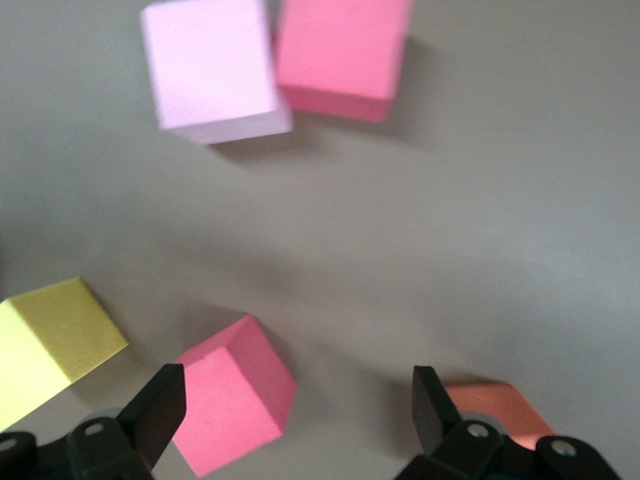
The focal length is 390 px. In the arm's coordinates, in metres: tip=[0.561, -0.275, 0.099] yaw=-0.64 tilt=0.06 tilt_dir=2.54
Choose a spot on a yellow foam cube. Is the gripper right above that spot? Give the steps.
Yellow foam cube: pixel (58, 334)
Going straight down, the gripper lands at: (317, 320)
Gap right in the picture: about -0.153 m
Gap up in the picture: about 0.005 m (as if seen from straight overhead; perspective puts the point's pixel below the landing spot)
Picture right, in the arm's axes = (cos(yaw), sin(yaw)) = (cos(-0.64), sin(-0.64)) = (0.802, -0.597)
Picture up, in the arm's axes = (-sin(yaw), cos(yaw)) = (0.597, 0.802)
Move = gap right * picture right + gap up * picture up = -0.153 * (0.802, -0.597) + 0.005 * (0.597, 0.802) = (-0.120, 0.095) m
Target = tip + move = (0.561, -0.275) + (-0.120, 0.095) = (0.441, -0.180) m
Distance to move = sqrt((-0.120)^2 + 0.095^2) = 0.153 m
Lined up (within 0.02 m)? 0.153 >= 0.02, so no
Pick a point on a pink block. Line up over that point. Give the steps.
Pink block: pixel (341, 47)
Going straight down, the gripper lands at: (317, 320)
Gap right in the picture: about 0.021 m
Gap up in the picture: about 0.156 m
Picture right, in the arm's axes = (cos(yaw), sin(yaw)) = (cos(-0.64), sin(-0.64)) = (0.802, -0.597)
Picture up, in the arm's axes = (-sin(yaw), cos(yaw)) = (0.597, 0.802)
Move = gap right * picture right + gap up * picture up = 0.021 * (0.802, -0.597) + 0.156 * (0.597, 0.802) = (0.110, 0.113) m
Target = tip + move = (0.561, -0.275) + (0.110, 0.113) = (0.671, -0.162) m
Distance to move = sqrt(0.110^2 + 0.113^2) = 0.158 m
Already lined up (within 0.02 m)? 0.158 >= 0.02, so no
